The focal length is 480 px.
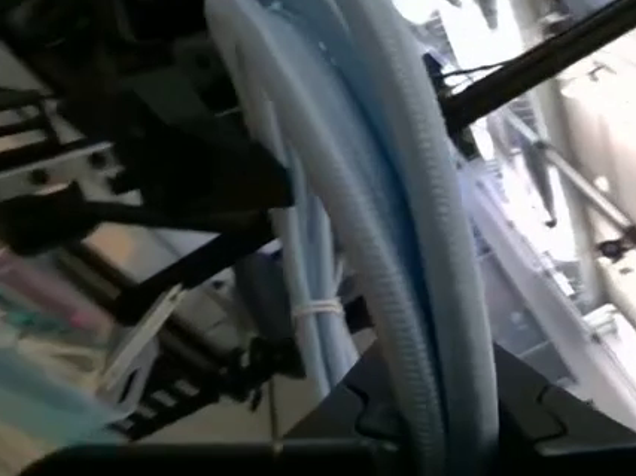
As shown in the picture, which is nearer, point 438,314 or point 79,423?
point 438,314

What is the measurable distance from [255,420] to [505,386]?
2715 millimetres

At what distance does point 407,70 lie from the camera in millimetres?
66

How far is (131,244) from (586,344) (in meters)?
4.391

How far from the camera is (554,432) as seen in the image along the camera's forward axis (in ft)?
0.184

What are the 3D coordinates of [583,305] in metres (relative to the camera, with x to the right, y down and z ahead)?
(2.514, 0.642, 4.259)

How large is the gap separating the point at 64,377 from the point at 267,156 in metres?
0.503

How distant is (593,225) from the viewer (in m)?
4.256

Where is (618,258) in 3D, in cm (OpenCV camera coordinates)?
(272.7, 17.8, 403.7)

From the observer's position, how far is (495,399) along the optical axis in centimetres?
6.4

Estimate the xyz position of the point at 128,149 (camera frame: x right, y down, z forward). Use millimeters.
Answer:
(-69, -33, 191)

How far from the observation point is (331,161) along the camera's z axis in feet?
0.220

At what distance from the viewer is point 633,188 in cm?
375.7

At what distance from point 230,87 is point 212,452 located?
202 millimetres

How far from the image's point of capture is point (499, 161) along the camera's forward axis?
4866 millimetres

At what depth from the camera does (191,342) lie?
2.648 ft

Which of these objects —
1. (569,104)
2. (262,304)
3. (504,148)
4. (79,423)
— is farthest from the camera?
(504,148)

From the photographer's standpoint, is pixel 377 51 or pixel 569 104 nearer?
pixel 377 51

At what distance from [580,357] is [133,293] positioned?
4426 millimetres

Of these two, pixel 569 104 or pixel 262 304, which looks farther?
pixel 569 104

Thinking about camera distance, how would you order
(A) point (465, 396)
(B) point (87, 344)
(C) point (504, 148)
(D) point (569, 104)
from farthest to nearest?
1. (C) point (504, 148)
2. (D) point (569, 104)
3. (B) point (87, 344)
4. (A) point (465, 396)

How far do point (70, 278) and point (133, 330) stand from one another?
0.336ft

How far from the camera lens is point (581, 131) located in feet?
13.603
